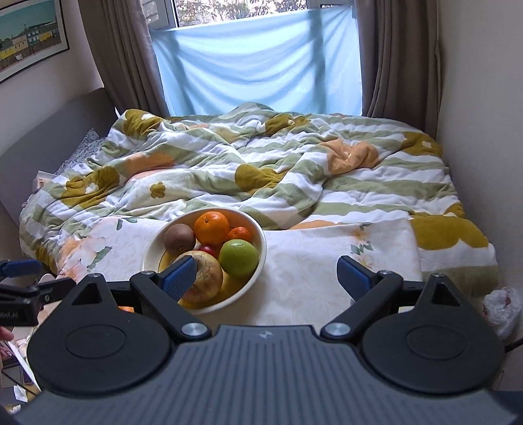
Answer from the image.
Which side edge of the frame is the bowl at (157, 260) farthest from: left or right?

right

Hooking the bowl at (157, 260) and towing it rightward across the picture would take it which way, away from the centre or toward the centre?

toward the centre

